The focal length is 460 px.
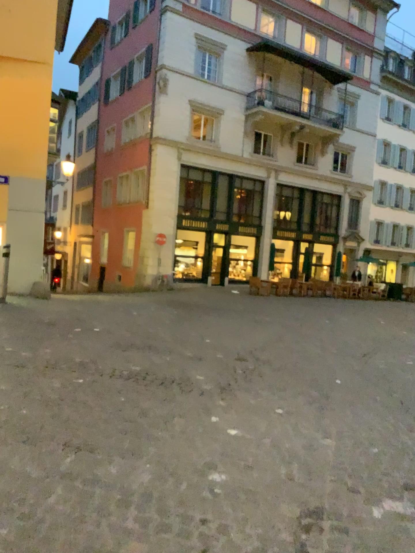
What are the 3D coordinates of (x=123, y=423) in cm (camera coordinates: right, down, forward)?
(-61, 111, 336)

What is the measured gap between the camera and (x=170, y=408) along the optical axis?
3.76 meters

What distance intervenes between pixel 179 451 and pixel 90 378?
1.69m

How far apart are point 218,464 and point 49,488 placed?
3.26 ft

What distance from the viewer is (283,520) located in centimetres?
231

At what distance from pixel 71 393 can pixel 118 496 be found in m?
1.67

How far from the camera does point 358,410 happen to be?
4.01 metres

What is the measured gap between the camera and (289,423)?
11.9ft

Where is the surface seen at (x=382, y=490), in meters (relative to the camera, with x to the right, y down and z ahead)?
(1.01, 1.26, 2.64)

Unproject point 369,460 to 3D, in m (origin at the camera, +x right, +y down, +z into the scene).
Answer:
(1.07, 1.25, 3.04)

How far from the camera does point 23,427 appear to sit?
3.13 m

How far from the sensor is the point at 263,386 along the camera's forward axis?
14.9ft

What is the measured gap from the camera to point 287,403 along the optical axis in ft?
13.5

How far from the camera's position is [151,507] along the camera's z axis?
7.65 feet

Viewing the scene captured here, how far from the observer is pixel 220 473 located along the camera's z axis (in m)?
2.74
